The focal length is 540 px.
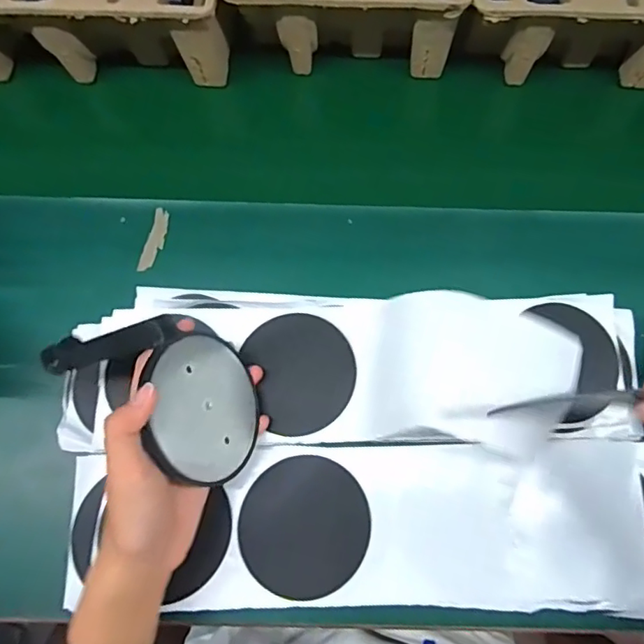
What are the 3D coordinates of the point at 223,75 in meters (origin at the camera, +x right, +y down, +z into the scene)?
(-0.102, -0.260, 0.552)

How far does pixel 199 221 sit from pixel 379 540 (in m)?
0.317

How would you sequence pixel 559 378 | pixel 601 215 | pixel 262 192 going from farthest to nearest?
pixel 262 192, pixel 601 215, pixel 559 378

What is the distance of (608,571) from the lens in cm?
39.0

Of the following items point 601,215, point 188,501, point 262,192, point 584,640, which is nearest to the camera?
point 188,501

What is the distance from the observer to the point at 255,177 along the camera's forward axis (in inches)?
28.09

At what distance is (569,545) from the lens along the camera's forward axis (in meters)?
0.393

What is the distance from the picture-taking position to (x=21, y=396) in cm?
47.0

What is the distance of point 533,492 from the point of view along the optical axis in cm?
39.4

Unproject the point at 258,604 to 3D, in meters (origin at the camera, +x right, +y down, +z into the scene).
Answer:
(-0.044, 0.197, 0.398)

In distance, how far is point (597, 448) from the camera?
0.408m

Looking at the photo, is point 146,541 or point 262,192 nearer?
point 146,541

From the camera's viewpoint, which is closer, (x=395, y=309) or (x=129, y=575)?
(x=129, y=575)

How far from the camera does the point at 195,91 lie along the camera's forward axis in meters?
0.608

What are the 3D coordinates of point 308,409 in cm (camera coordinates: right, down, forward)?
(-1.0, 6.6, 42.2)

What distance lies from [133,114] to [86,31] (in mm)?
118

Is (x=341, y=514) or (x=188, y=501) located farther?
(x=341, y=514)

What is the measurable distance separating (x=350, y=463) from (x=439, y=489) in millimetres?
71

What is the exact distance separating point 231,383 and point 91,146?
41.0 centimetres

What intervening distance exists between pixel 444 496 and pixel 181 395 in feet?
0.692

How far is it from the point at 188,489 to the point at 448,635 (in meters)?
0.293

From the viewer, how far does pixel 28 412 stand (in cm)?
46.6

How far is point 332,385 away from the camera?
0.424 metres
